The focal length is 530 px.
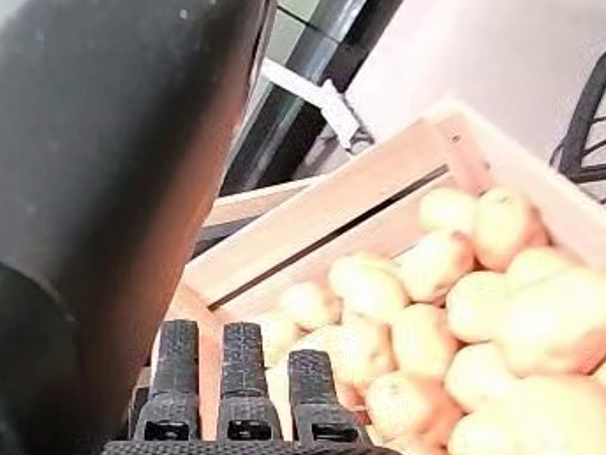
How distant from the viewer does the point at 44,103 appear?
2.29 inches

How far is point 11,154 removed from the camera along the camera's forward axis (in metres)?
0.05

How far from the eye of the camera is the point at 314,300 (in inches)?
20.90

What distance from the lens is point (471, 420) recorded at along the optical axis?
0.37 meters

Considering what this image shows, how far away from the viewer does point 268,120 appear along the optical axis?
5.625ft

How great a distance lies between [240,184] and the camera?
1.75 metres

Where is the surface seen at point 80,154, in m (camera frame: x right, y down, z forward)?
(-0.025, -0.008, 0.058)

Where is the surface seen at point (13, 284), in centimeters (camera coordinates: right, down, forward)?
(-2.8, 0.5, 4.7)

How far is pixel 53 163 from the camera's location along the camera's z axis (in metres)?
0.06

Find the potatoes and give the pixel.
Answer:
[506,344]

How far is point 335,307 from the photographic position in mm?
521
